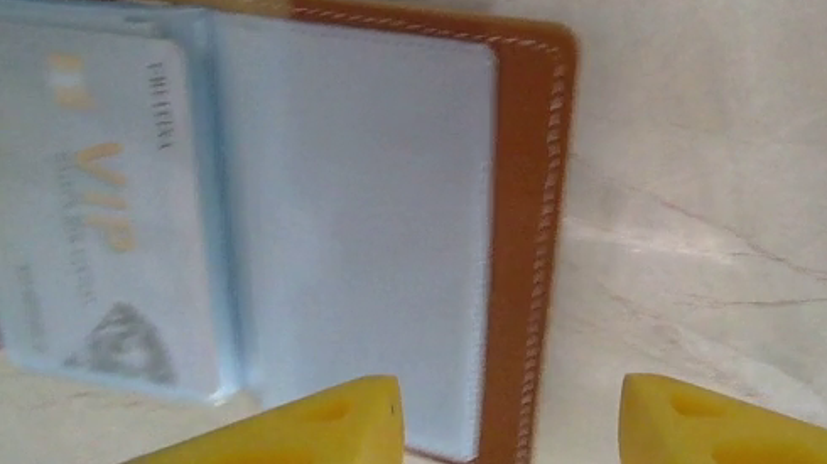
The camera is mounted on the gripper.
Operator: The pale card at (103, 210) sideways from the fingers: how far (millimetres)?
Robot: Should be 91 millimetres to the left.
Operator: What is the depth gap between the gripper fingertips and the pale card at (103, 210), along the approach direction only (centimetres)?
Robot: Roughly 6.0 centimetres.
